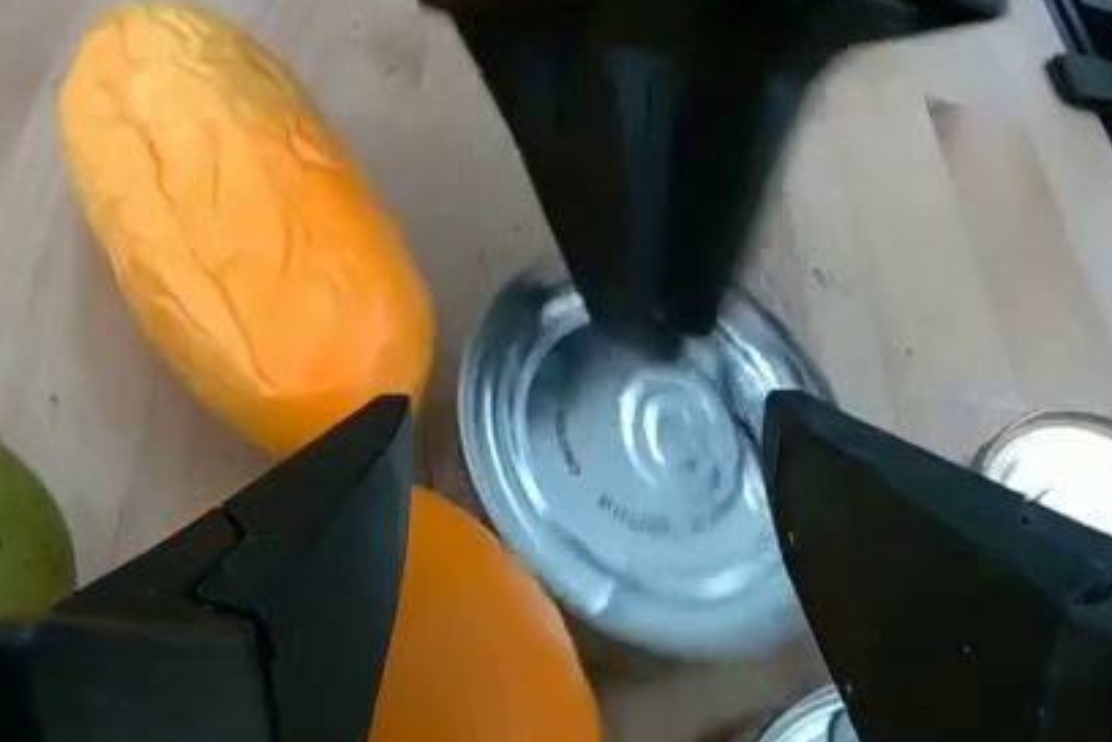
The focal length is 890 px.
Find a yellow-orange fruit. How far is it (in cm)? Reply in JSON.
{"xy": [246, 233], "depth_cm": 14.8}
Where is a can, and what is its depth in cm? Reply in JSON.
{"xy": [611, 432], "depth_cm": 16.7}
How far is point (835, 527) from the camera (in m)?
0.086
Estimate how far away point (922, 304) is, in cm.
26.4
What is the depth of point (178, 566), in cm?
6.5
